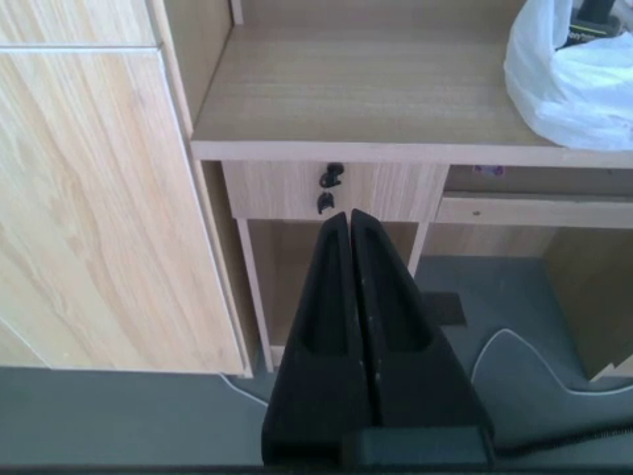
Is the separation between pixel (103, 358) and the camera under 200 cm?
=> yep
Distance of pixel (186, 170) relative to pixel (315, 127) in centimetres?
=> 18.1 cm
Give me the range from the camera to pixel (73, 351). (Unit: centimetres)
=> 94.2 cm
